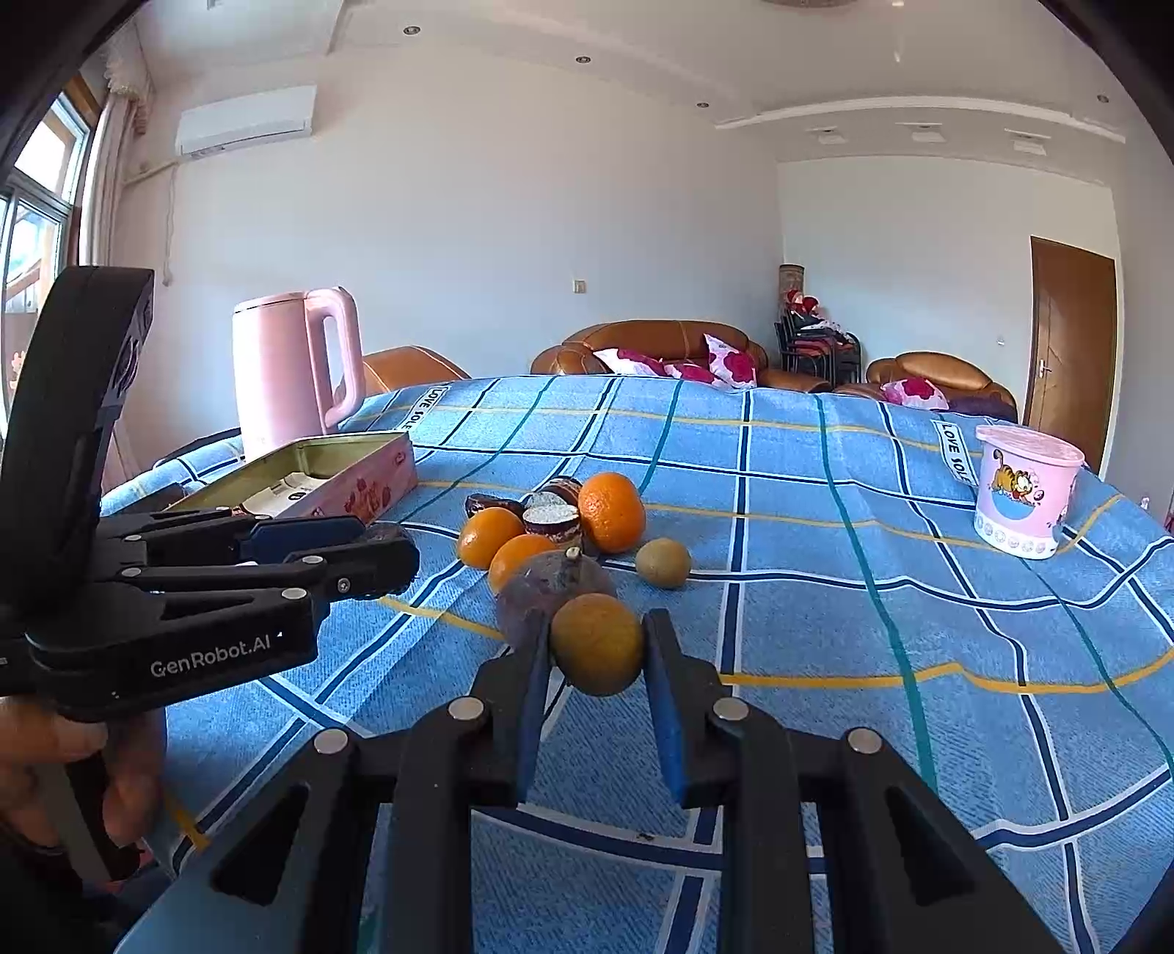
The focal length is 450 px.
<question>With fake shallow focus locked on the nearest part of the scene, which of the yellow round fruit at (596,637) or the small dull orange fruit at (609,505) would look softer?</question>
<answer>The small dull orange fruit.</answer>
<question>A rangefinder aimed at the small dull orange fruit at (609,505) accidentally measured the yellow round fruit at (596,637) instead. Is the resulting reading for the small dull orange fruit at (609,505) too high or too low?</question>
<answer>Too low.</answer>
